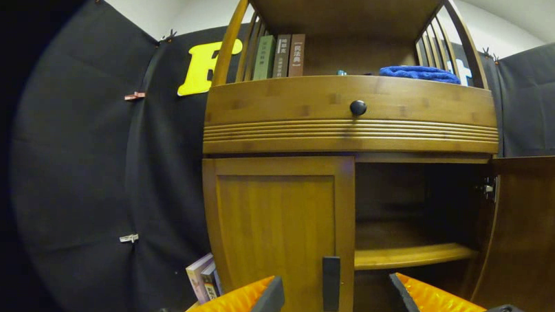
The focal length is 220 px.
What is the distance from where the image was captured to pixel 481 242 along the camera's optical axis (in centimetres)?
25.6

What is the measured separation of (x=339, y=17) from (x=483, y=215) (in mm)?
796

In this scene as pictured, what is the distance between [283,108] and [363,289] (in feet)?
2.307

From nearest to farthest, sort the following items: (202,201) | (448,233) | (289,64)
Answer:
1. (448,233)
2. (289,64)
3. (202,201)

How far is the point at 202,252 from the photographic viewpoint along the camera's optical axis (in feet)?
2.912

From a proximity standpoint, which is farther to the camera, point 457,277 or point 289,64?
point 289,64

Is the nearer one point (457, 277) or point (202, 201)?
point (457, 277)

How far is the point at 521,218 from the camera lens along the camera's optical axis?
0.524 ft

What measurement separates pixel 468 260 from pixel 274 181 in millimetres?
461

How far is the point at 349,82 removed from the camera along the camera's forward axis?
356 millimetres

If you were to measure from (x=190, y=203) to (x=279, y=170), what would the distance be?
2.235 feet

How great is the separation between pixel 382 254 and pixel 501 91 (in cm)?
125.0

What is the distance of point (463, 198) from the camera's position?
0.354m

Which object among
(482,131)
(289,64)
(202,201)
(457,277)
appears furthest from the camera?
(202,201)

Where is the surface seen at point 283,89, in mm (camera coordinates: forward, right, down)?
(387, 5, -137)

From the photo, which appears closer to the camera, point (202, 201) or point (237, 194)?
point (237, 194)

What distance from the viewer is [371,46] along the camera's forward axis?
72.1 centimetres

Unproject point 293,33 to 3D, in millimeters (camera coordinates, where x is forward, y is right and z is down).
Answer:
(749, 26, -551)

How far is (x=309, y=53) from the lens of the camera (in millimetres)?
779

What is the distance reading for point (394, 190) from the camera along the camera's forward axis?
634 millimetres

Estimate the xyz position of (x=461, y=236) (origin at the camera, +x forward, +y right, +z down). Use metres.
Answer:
(0.340, 0.411, 0.211)

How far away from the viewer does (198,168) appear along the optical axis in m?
0.894

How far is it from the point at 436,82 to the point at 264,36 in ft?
1.868
